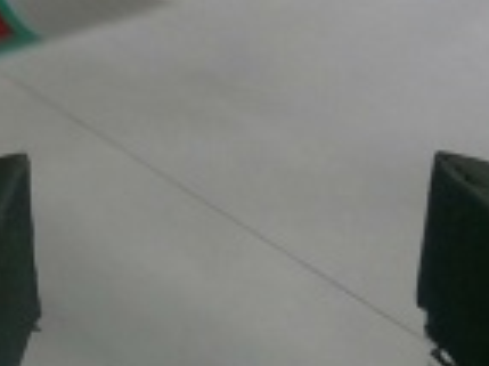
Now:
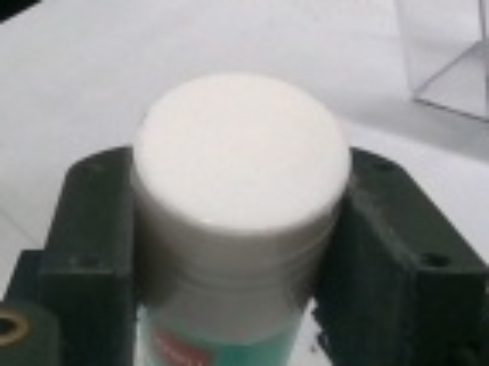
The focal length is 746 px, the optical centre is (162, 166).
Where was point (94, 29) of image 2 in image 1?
out of view
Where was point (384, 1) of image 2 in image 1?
out of view
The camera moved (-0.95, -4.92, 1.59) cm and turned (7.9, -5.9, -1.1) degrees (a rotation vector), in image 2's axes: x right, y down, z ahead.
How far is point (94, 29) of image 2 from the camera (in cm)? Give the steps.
Match in image 1: out of view, so can't triangulate
Depth by eye ≈ 50.5 cm
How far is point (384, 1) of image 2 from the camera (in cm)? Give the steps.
Match in image 1: out of view, so can't triangulate
Depth by eye ≈ 41.0 cm
